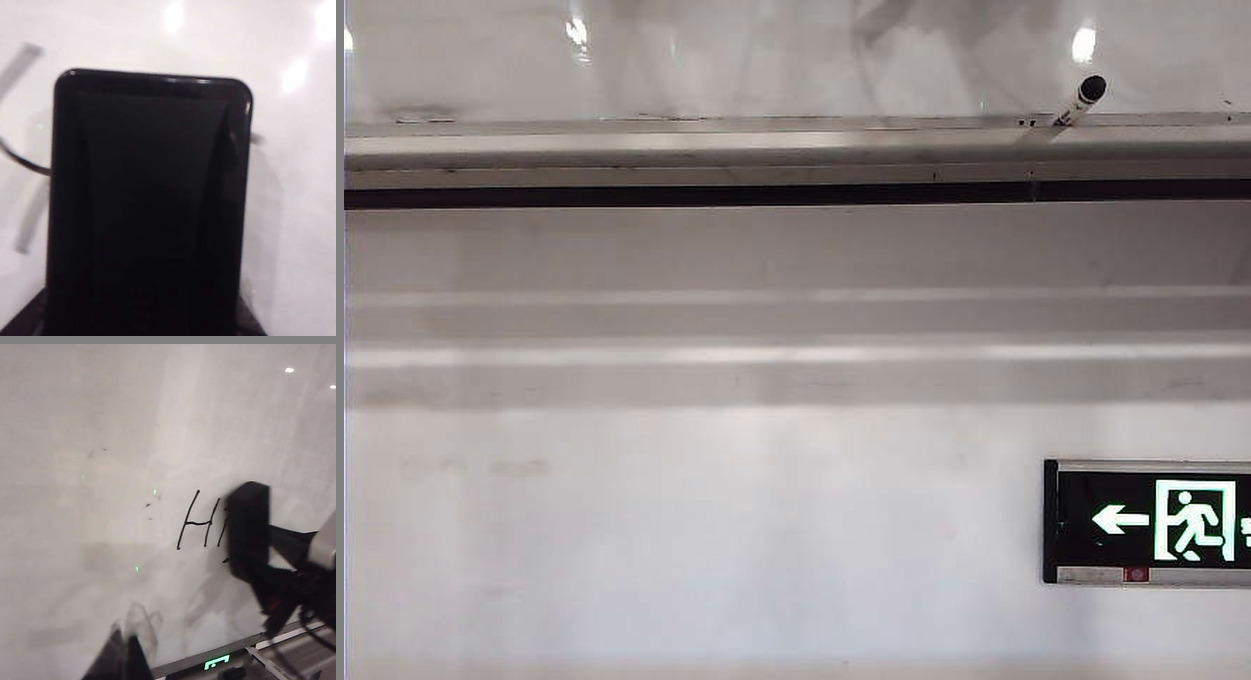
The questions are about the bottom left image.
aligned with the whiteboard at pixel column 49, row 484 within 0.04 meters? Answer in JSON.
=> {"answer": false}
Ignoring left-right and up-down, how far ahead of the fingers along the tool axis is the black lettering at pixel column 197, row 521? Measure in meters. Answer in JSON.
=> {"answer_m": 0.244}
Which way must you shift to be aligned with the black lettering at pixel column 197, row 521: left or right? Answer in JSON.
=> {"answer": "right"}
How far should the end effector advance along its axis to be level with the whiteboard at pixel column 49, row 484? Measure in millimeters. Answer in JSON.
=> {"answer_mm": 172}
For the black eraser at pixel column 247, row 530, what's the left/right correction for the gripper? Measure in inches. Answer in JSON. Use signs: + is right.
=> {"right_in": 4.4}
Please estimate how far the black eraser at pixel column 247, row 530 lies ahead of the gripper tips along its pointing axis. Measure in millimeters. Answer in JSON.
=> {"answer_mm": 242}
